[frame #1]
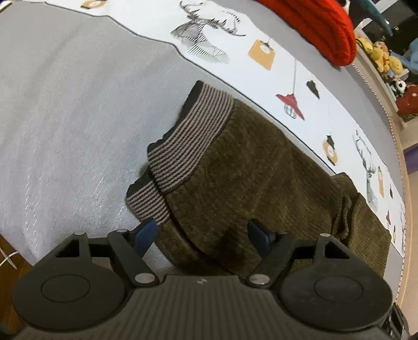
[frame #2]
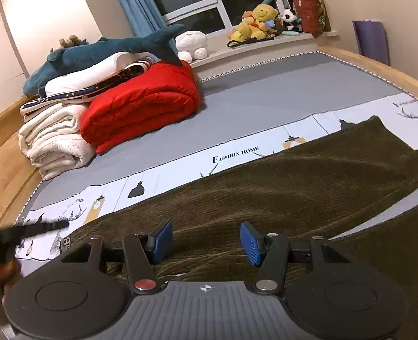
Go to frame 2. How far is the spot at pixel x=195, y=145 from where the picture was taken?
Depth: 645 millimetres.
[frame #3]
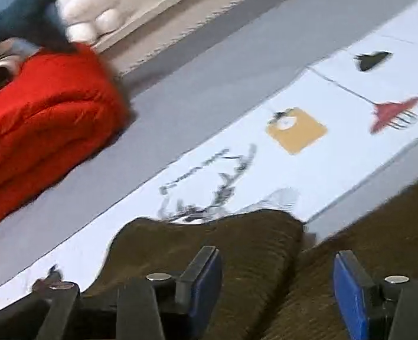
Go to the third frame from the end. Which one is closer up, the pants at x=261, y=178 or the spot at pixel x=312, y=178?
The pants at x=261, y=178 is nearer.
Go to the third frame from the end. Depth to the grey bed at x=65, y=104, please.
The depth is 177 millimetres.
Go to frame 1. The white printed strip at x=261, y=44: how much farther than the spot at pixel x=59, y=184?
About 227 millimetres.
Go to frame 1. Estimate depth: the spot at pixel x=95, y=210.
Depth: 167 millimetres.
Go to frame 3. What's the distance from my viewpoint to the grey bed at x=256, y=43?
Estimated at 955 millimetres.
